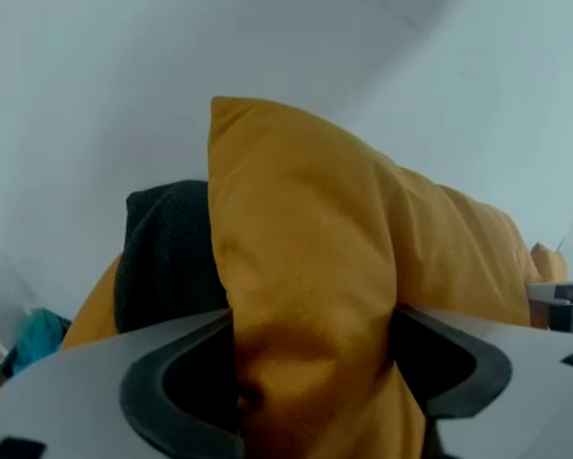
[request] Could you figure out which of the point at (x=376, y=122) and the point at (x=261, y=56) is farther away?
[reply] The point at (x=376, y=122) is deeper.
[request] Camera-wise, the point at (x=303, y=72) or the point at (x=407, y=153), which is closer?
[reply] Pretty sure it's the point at (x=303, y=72).
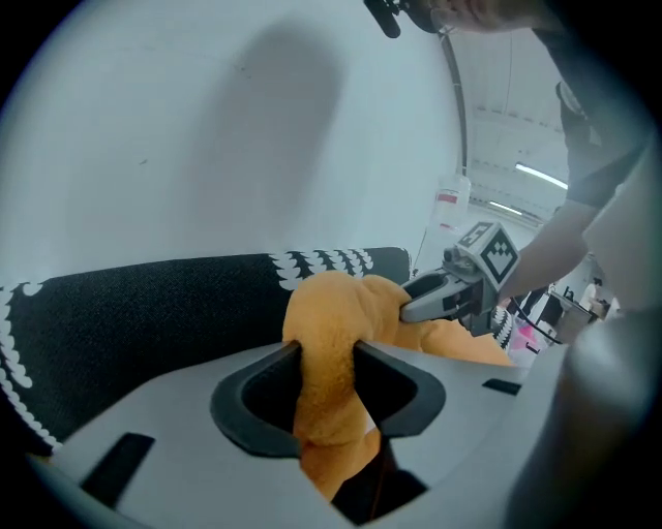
[request] Could you figure out which of the point at (x=329, y=160) and the point at (x=438, y=246) is farther away?
[reply] The point at (x=438, y=246) is deeper.
[request] Camera-wise, the point at (x=330, y=186) or the point at (x=444, y=138), which is closer?
[reply] Pretty sure it's the point at (x=330, y=186).
